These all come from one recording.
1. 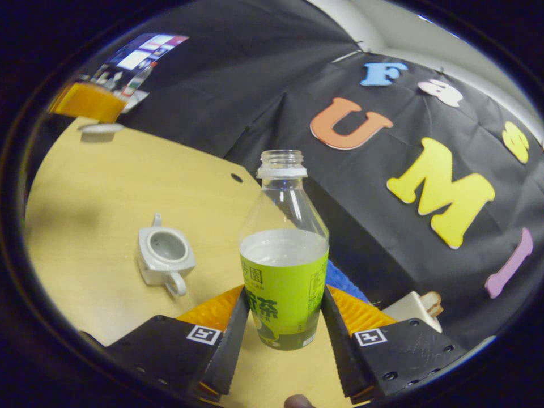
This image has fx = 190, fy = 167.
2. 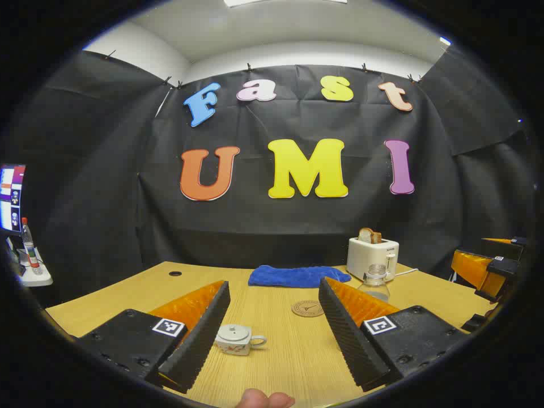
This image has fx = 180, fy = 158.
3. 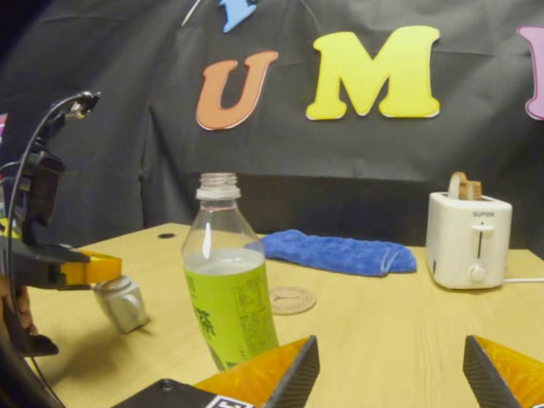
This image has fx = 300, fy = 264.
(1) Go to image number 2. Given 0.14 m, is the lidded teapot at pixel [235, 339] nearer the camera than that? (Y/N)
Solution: N
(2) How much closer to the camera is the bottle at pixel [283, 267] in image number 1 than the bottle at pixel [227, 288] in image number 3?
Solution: 0.074 m
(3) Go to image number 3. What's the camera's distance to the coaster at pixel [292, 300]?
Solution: about 0.405 m
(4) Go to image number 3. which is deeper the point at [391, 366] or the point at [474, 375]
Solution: the point at [391, 366]
